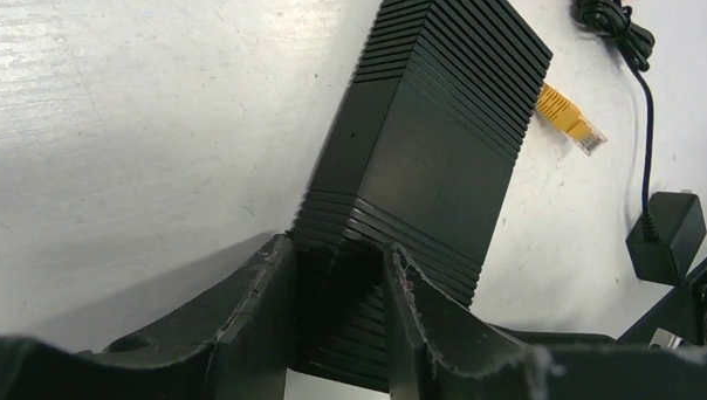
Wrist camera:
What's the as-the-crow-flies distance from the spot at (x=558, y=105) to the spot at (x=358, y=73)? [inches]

4.5

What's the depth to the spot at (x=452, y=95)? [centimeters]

16.5

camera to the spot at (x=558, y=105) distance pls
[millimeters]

233

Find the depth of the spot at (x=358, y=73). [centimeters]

16.8

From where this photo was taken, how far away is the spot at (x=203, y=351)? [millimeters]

69

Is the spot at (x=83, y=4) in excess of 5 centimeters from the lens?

yep

